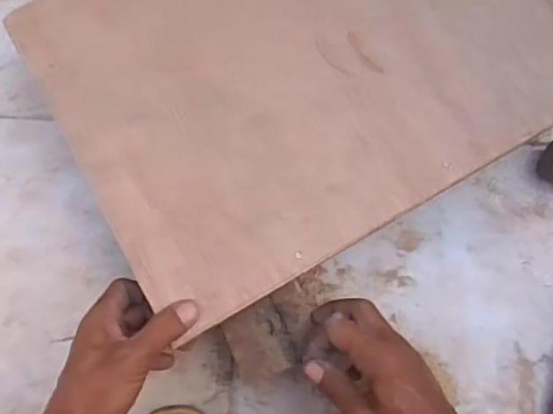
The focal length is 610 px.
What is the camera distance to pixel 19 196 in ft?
1.850

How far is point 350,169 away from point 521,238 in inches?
7.58

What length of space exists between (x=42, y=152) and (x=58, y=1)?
14.8cm

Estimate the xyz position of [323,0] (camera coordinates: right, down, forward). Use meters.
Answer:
(0.039, -0.170, 0.491)

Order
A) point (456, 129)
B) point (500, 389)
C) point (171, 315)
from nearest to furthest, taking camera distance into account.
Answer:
point (171, 315)
point (456, 129)
point (500, 389)

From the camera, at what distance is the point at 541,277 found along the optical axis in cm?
54.1

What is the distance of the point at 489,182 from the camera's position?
550mm

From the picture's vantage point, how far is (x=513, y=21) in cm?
48.6

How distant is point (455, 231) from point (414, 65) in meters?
0.157

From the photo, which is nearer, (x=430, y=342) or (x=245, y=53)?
(x=245, y=53)

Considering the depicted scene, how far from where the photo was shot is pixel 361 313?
48.8 centimetres

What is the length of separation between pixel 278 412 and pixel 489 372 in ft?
0.616

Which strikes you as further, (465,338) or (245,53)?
(465,338)

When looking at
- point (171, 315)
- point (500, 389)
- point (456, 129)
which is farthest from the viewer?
point (500, 389)

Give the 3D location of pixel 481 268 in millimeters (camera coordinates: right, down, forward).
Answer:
(183, 55, 546)

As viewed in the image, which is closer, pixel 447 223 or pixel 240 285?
pixel 240 285

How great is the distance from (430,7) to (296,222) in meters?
0.211

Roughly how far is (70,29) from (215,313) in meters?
0.249

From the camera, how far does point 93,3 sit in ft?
1.571

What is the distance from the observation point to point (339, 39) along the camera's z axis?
1.588 ft

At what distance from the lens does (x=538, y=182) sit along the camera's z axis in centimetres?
55.5

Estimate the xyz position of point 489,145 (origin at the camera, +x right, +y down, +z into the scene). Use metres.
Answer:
(0.166, -0.048, 0.471)

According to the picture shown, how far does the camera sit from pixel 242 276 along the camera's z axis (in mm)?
450
